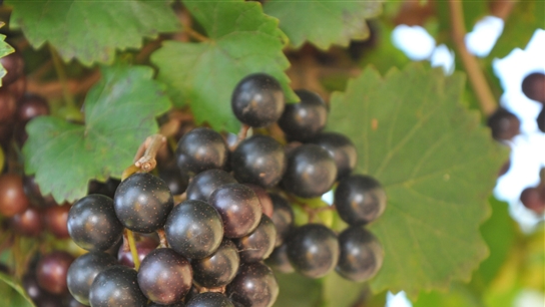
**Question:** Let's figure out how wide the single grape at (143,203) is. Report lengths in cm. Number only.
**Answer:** 2.2

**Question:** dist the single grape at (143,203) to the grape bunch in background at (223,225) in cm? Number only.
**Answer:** 3.2

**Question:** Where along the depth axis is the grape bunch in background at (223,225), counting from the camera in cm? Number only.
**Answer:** 32.8

